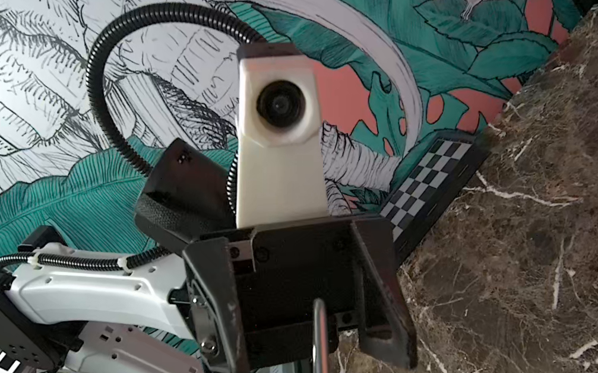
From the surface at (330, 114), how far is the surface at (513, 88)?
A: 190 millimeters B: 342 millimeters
B
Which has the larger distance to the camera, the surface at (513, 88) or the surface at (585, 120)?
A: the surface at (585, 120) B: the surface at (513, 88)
B
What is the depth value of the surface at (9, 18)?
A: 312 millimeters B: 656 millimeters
B
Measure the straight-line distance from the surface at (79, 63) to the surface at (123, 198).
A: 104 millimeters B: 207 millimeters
B
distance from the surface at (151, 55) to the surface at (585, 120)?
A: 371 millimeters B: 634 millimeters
B
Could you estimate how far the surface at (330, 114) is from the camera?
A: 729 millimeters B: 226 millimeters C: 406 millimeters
A
